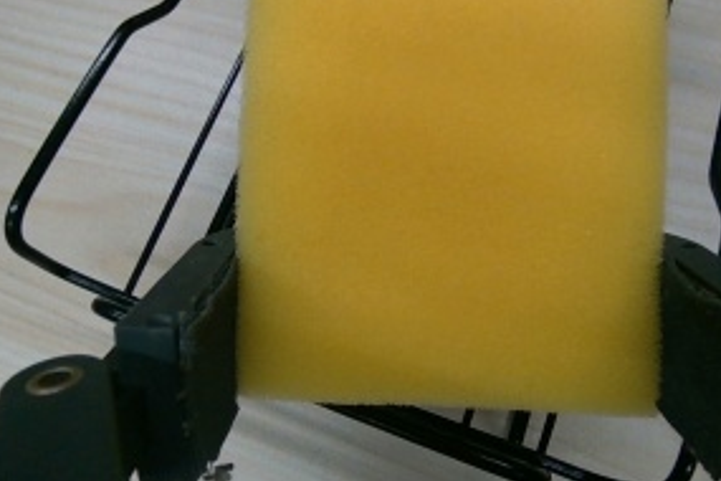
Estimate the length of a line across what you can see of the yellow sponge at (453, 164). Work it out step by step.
Actual size ~ 6.4 cm
Edge pixels: (242, 159), (662, 169)
Apparent size = sqrt((662 - 242)**2 + (169 - 159)**2) = 420 px
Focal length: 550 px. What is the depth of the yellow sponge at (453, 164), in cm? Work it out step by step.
Depth = focal length * actual size / apparent size = 550 * 6.4 / 420 = 8.4 cm
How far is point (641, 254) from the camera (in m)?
0.083
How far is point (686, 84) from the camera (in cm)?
18.4
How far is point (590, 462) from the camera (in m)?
0.152
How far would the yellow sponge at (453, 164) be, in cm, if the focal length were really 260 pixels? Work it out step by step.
Depth = focal length * actual size / apparent size = 260 * 6.4 / 420 = 4.0 cm
